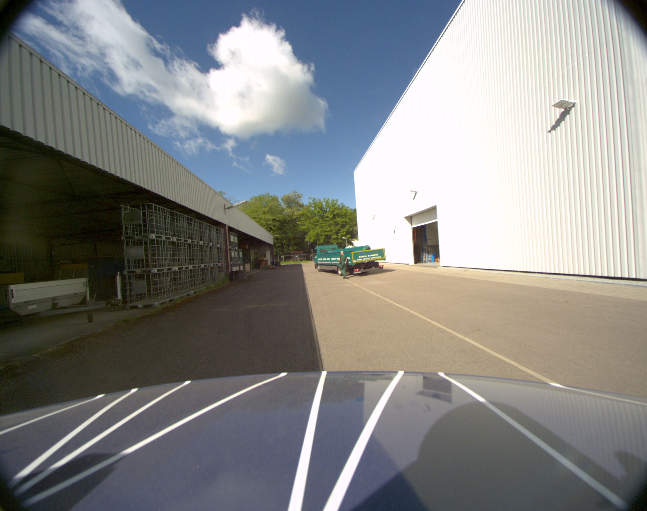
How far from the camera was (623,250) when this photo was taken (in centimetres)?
671

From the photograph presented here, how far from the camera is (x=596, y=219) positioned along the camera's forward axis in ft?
23.8

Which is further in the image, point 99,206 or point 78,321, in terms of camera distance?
point 99,206

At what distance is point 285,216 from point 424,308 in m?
47.2

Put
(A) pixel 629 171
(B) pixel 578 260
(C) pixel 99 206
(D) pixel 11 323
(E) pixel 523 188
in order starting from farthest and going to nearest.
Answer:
(C) pixel 99 206
(E) pixel 523 188
(B) pixel 578 260
(A) pixel 629 171
(D) pixel 11 323

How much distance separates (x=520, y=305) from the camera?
19.4 ft

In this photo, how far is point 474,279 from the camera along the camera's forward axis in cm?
1042

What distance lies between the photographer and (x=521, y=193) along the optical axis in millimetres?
9637

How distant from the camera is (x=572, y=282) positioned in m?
7.85

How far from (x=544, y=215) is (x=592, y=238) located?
1740mm

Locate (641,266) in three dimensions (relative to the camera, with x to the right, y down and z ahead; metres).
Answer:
(8.88, 0.24, 6.38)

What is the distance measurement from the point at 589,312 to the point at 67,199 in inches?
776

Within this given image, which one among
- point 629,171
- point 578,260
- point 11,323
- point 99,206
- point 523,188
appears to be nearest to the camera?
point 11,323

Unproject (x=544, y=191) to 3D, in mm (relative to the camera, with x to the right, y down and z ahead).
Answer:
(8447, -2581, 8744)

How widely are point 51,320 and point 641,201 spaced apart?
15.8 metres

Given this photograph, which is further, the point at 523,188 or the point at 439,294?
the point at 523,188

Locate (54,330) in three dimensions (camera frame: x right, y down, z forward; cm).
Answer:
(-700, 189, 588)

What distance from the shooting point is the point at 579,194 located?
769cm

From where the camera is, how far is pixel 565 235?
8177mm

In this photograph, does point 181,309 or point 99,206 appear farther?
point 99,206

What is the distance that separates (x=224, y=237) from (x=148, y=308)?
8.44 meters

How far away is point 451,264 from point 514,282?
18.6 ft

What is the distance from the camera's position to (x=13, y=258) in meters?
15.2
